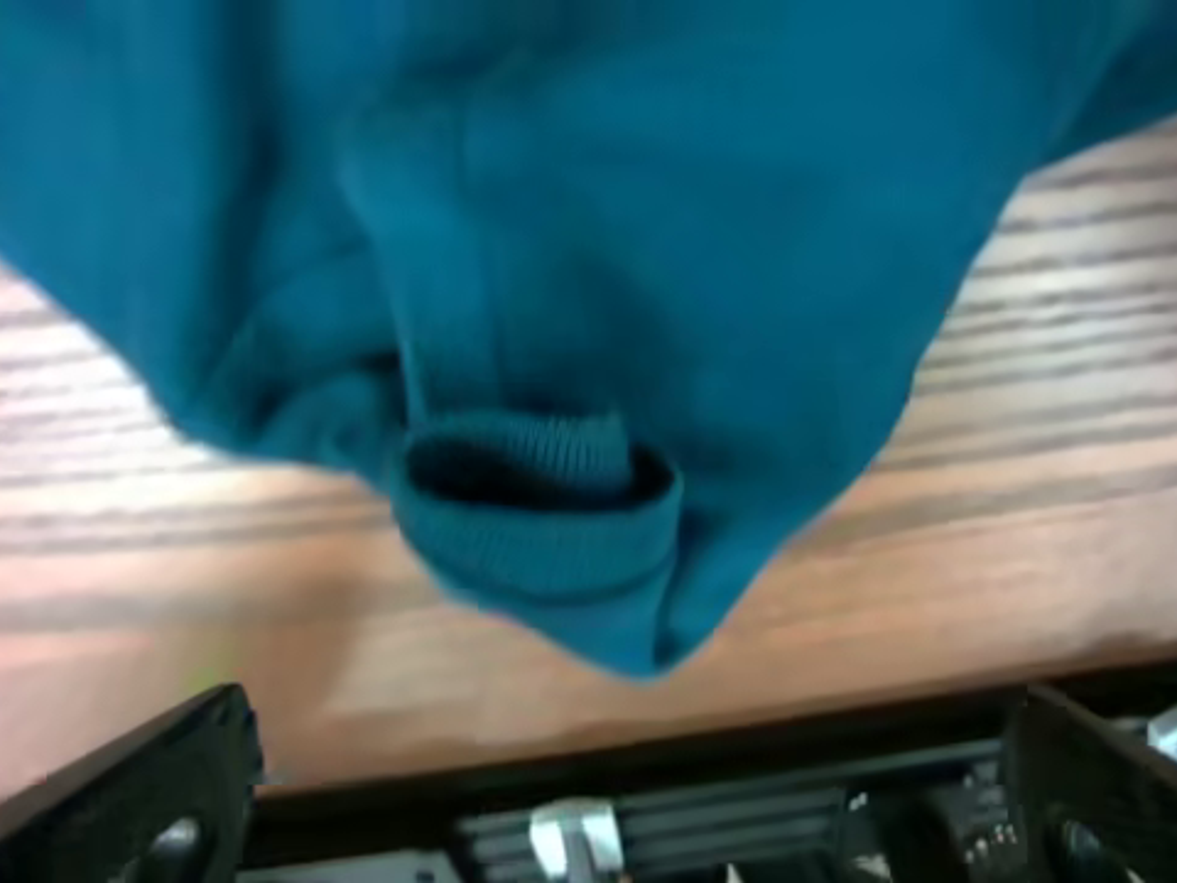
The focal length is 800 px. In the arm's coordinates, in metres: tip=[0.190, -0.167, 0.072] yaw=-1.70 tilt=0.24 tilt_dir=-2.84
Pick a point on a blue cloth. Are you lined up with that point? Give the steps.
Blue cloth: pixel (518, 256)
Going straight down, the gripper lands at: (603, 449)
Error right in the picture ≈ -0.013 m
Error up in the picture ≈ 0.025 m
Picture right, in the arm's axes = (cos(yaw), sin(yaw)) = (cos(-1.70), sin(-1.70)) = (-0.129, -0.992)
Picture up, in the arm's axes = (-sin(yaw), cos(yaw)) = (0.992, -0.129)
Move = error right · picture right + error up · picture up = -0.013 · (-0.129, -0.992) + 0.025 · (0.992, -0.129) = (0.026, 0.010) m
Target = tip + move = (0.190, -0.167) + (0.026, 0.010) = (0.216, -0.157) m
Distance to move = √(0.026² + 0.010²) = 0.028 m
Lined up (within 0.02 m)? 0.028 ≥ 0.02, so no
